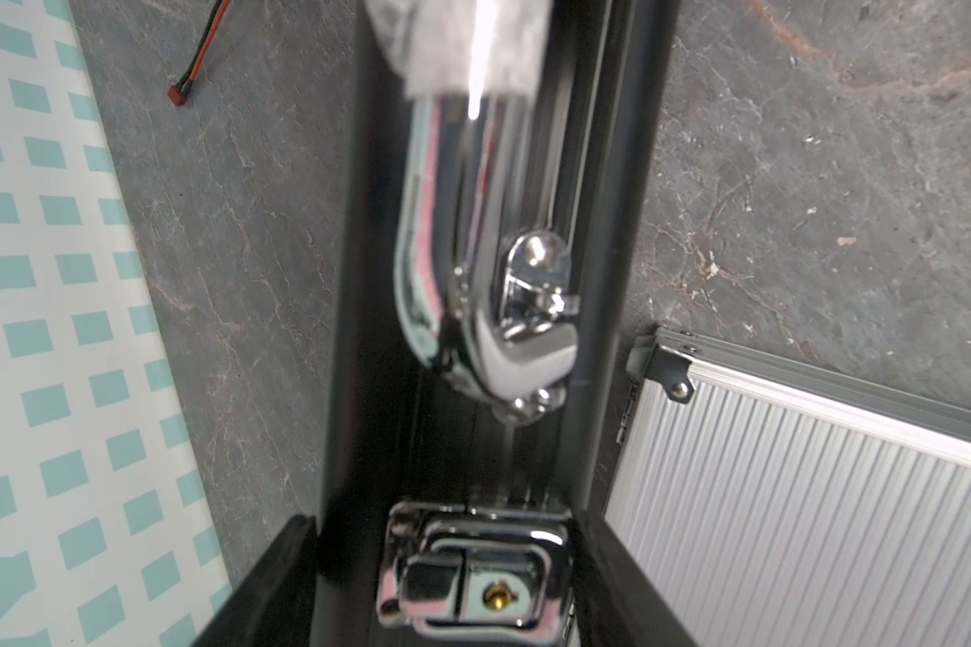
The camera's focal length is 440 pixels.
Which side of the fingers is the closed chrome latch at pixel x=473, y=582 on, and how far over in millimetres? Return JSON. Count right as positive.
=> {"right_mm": 5}
